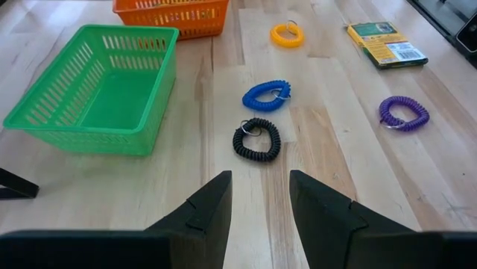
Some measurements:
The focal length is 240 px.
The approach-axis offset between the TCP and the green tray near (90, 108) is 16.9 centimetres.
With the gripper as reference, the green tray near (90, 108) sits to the left.
